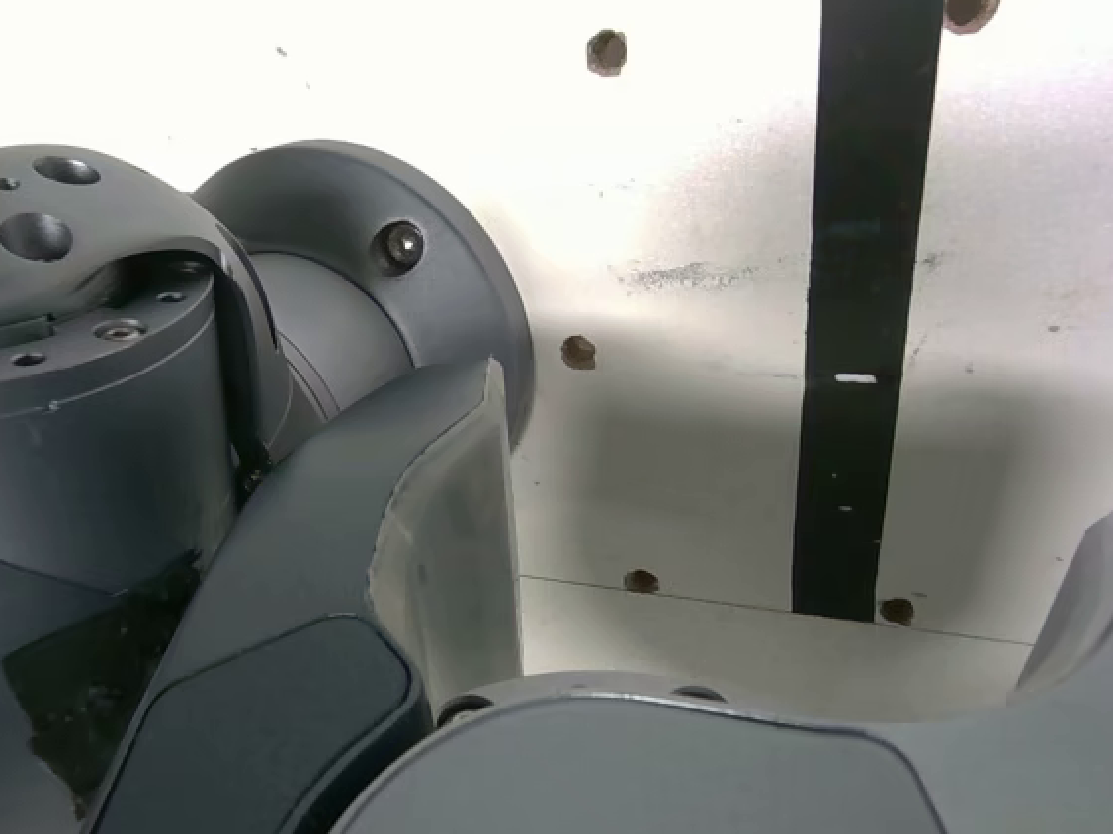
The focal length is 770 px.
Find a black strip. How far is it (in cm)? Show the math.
Location: (880, 12)
Opposite edges: (811, 284), (909, 293)
Size in pixels = √((909 − 811)² + (293 − 284)²) = 98 px
Actual size ≈ 1.9 cm
Distance from the camera = focal length × actual size ÷ size in pixels = 770 × 1.9 ÷ 98 = 14.9 cm
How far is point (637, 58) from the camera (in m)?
0.155
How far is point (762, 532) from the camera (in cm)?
19.6
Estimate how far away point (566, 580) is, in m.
0.226
